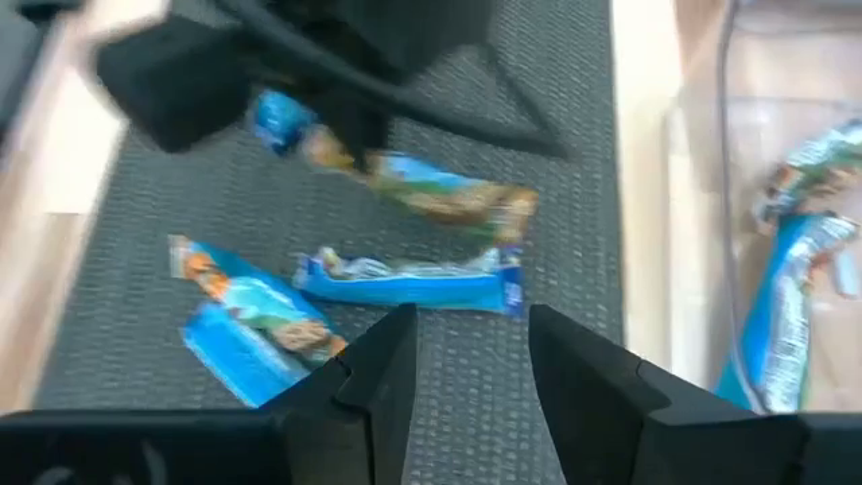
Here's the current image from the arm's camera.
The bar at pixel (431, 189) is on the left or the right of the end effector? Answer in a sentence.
Compared with the jaws, the bar at pixel (431, 189) is off to the left.
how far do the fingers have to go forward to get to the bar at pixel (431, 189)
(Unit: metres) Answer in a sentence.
Along where the gripper points, the separation between its tips and the bar at pixel (431, 189) is 0.139 m.
